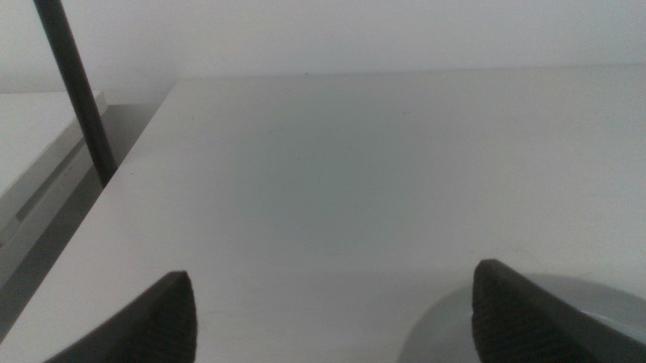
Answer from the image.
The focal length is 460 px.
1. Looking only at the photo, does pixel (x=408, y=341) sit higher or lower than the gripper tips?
Lower.
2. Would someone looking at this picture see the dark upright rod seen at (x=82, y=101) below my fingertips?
No.
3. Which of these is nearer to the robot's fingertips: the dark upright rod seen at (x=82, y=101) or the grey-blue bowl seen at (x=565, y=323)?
The grey-blue bowl.
